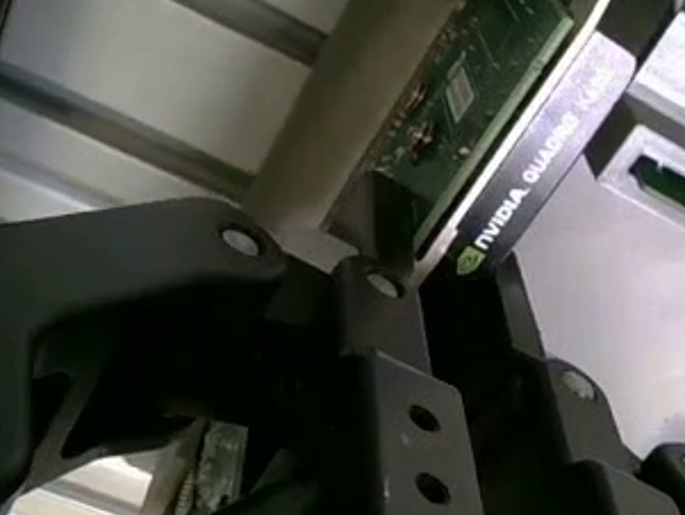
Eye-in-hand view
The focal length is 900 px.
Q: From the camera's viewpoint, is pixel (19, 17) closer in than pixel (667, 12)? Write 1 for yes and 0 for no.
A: 0
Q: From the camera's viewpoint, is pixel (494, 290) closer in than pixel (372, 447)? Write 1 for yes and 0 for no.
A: 0
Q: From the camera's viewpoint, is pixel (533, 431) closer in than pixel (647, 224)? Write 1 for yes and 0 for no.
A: 1
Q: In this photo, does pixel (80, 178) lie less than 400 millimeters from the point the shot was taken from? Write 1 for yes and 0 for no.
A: 1
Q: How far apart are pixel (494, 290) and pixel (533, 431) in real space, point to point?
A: 32 millimeters
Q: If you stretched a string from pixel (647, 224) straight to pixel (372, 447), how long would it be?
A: 154 millimeters
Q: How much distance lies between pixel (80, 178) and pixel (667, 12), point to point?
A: 149 millimeters
